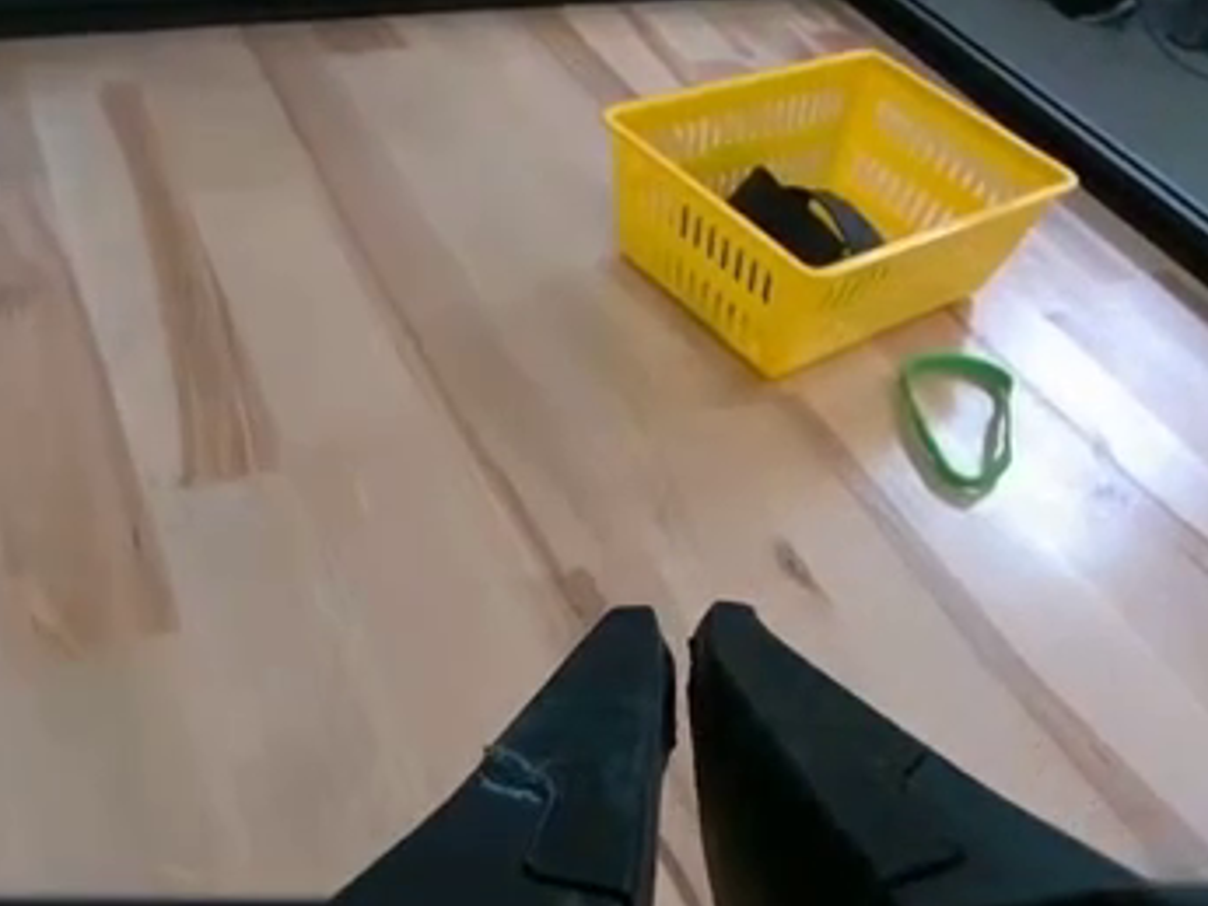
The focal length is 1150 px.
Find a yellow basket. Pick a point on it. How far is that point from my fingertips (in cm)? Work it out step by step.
Where the fingertips would meet: at (701, 667), depth: about 10.9 cm
Yellow basket: at (859, 131), depth: about 49.2 cm
Ahead = object depth - fingertip depth = 49.2 - 10.9 = 38.3 cm
Right of the fingertips: about 10.5 cm
Down from the fingertips: about -16.6 cm
Distance = sqrt(ahead^2 + right^2 + down^2) = sqrt(38.3^2 + 10.5^2 + (-16.6)^2) = 43.0 cm
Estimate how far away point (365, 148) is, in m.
0.471
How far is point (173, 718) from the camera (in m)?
0.279
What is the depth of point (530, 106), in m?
0.519
